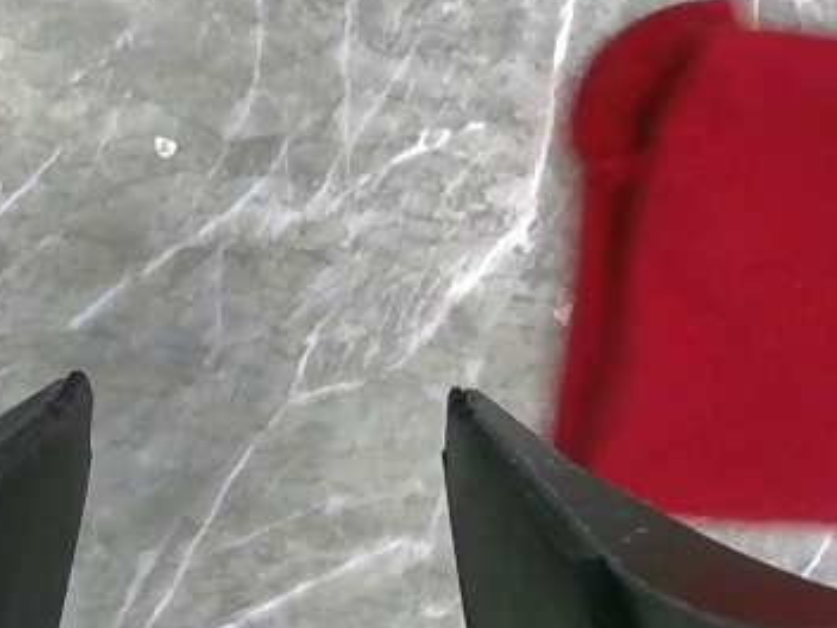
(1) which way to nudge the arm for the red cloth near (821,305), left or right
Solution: Right.
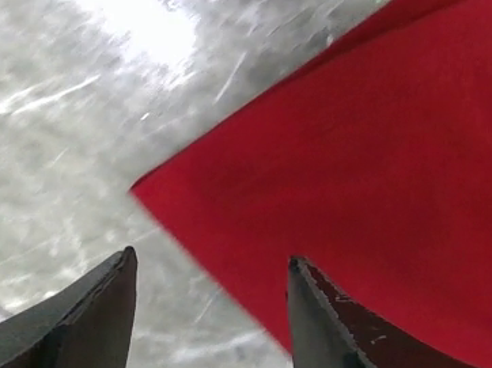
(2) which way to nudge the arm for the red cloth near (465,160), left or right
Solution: Right.
